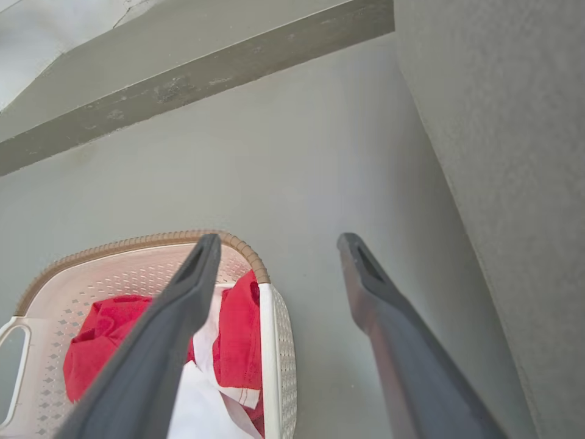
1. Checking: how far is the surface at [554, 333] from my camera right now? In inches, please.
5.7 in
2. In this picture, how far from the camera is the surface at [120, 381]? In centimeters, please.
5.8 cm
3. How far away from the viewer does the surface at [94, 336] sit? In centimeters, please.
30.3 cm
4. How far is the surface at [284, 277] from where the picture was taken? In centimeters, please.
37.5 cm
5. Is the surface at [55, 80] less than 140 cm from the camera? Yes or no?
yes
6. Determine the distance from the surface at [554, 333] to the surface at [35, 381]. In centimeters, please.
43.5 cm
